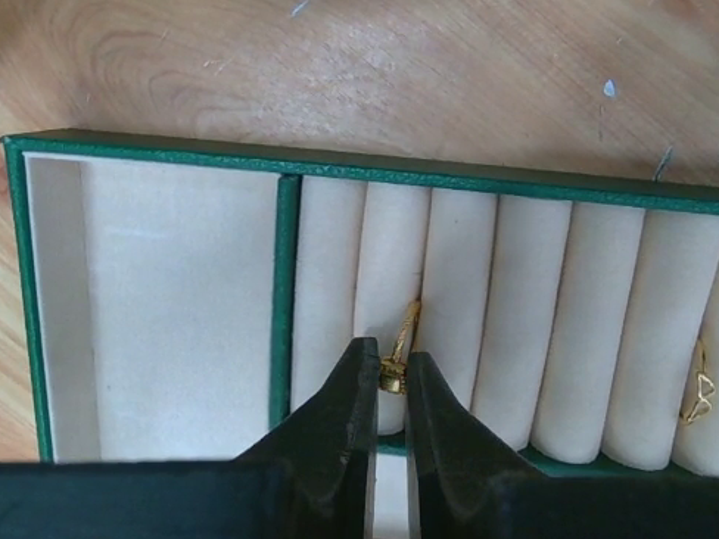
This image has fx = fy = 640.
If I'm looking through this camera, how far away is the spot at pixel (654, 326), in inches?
5.4 in

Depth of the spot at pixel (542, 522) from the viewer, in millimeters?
31 mm

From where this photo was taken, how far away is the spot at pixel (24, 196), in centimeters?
15.5 cm

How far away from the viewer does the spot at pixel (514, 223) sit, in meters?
0.138 m

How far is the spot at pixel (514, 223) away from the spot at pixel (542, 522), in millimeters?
112 mm

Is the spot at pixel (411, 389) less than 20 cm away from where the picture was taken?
Yes

